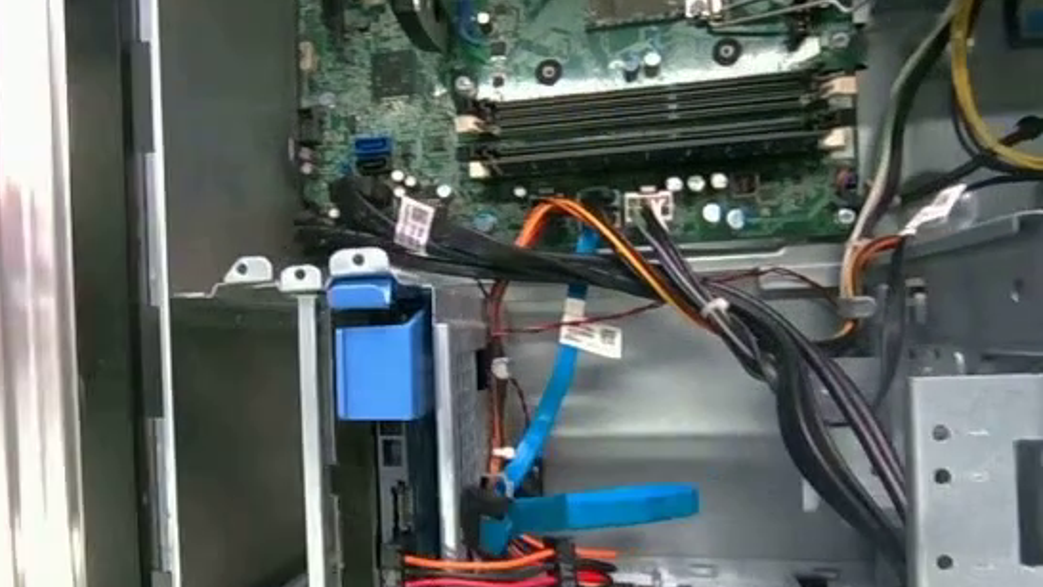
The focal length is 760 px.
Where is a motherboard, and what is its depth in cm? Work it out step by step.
Location: (619, 41)
Edge pixels: (300, 57), (860, 57)
Apparent size = 860 − 300 = 560 px
True size ≈ 24.7 cm
Depth = focal length × true size ÷ apparent size = 760 × 24.7 ÷ 560 = 33.5 cm
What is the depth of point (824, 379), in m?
0.246
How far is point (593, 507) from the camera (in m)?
0.239
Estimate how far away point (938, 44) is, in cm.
29.4
